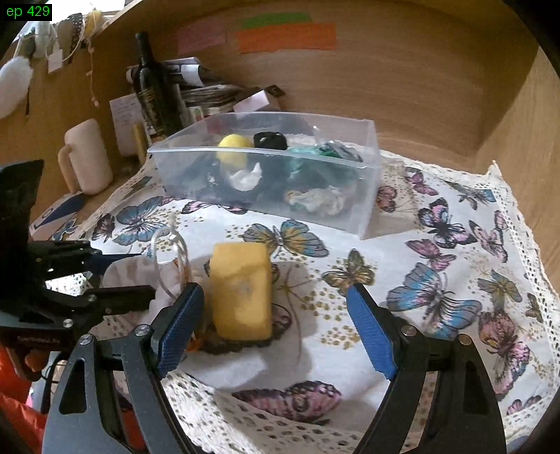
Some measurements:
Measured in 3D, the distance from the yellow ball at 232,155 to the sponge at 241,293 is 12.7 cm.
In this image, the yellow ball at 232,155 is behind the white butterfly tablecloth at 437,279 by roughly 5.1 cm.
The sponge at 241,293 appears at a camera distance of 11.8 cm.
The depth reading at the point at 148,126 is 32.0 cm.
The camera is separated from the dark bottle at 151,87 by 27.0 cm.
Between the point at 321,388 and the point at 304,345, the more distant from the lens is the point at 304,345.
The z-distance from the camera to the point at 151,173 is 32.3 cm.
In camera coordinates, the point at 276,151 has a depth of 17.0 cm.
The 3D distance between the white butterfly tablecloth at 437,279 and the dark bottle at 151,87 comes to 47.4 cm.
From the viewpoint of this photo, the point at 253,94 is 34.7 cm away.
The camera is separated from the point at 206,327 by 12.3 cm.
